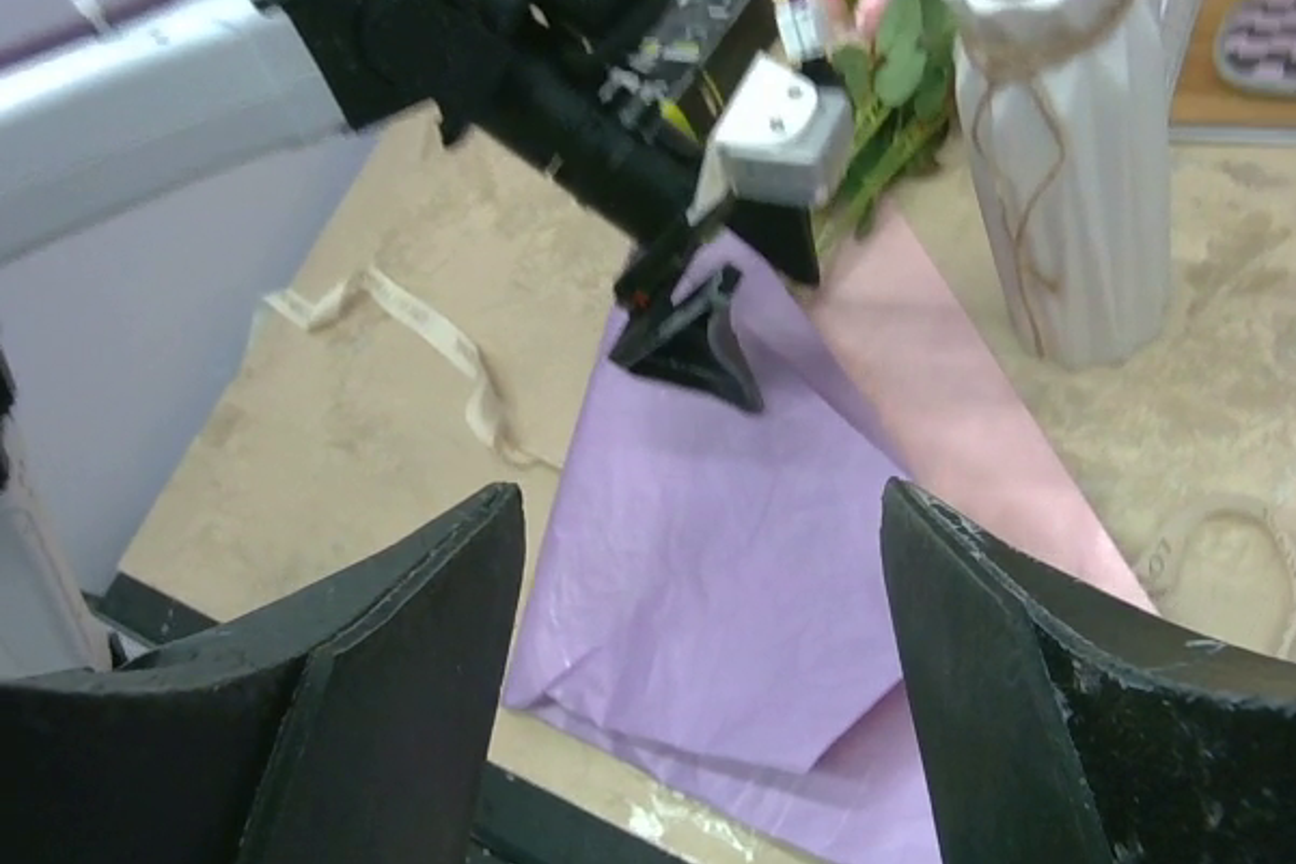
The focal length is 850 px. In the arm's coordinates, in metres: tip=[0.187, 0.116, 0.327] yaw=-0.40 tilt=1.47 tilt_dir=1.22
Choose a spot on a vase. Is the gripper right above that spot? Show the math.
Vase: at (1057, 48)
Going straight down, the gripper lands at: (998, 776)
Offset right in the image: about 0.093 m
Offset up in the image: about 0.197 m
Image right, in the arm's axes = (cos(yaw), sin(yaw)) = (cos(-0.40), sin(-0.40)) = (0.921, -0.389)
Image up, in the arm's axes = (-sin(yaw), cos(yaw)) = (0.389, 0.921)
Move = offset right * image right + offset up * image up = 0.093 * (0.921, -0.389) + 0.197 * (0.389, 0.921) = (0.162, 0.145) m
Goal = tip + move = (0.187, 0.116) + (0.162, 0.145) = (0.349, 0.261) m
Distance to move = sqrt(0.162^2 + 0.145^2) = 0.217 m
Lined up (within 0.02 m)? 0.217 >= 0.02, so no
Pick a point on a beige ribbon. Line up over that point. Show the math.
Beige ribbon: at (1008, 63)
Going straight down, the gripper lands at: (998, 776)
Offset right in the image: about 0.076 m
Offset up in the image: about 0.202 m
Image right, in the arm's axes = (cos(yaw), sin(yaw)) = (cos(-0.40), sin(-0.40)) = (0.921, -0.389)
Image up, in the arm's axes = (-sin(yaw), cos(yaw)) = (0.389, 0.921)
Move = offset right * image right + offset up * image up = 0.076 * (0.921, -0.389) + 0.202 * (0.389, 0.921) = (0.149, 0.156) m
Goal = tip + move = (0.187, 0.116) + (0.149, 0.156) = (0.336, 0.272) m
Distance to move = sqrt(0.149^2 + 0.156^2) = 0.216 m
Lined up to begin with (within 0.02 m)? 0.216 >= 0.02, so no
